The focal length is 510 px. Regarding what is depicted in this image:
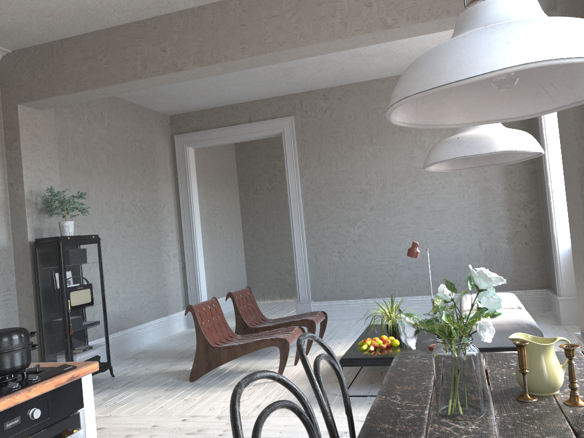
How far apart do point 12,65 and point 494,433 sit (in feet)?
17.5

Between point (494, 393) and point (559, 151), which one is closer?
point (494, 393)

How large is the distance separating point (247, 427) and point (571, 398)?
2.50 meters

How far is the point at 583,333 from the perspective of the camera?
3828 mm

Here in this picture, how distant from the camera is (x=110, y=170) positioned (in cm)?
640

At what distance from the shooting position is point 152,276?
702cm

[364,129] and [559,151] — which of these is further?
[364,129]

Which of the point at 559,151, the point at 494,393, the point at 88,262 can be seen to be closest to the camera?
the point at 494,393

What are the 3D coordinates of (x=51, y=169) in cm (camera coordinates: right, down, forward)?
(-270, -51, 518)

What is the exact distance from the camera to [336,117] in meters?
7.12

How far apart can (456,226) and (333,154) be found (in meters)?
1.95

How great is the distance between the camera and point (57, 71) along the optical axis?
4734 millimetres

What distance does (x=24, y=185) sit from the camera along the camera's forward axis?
15.9 ft

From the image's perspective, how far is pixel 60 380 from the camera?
1789 mm

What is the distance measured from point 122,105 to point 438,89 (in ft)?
22.3

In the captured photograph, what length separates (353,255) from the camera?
23.2 ft

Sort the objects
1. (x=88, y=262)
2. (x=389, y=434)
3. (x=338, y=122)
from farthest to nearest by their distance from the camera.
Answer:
1. (x=338, y=122)
2. (x=88, y=262)
3. (x=389, y=434)

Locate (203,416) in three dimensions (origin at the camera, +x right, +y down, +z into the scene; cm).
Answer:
(-81, 145, 372)

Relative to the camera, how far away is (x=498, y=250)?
653cm

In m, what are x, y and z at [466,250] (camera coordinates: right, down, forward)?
(2.01, 0.42, 6.64)

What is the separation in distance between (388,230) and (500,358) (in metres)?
5.01

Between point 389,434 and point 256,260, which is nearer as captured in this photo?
point 389,434

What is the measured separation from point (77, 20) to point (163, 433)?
11.4 ft
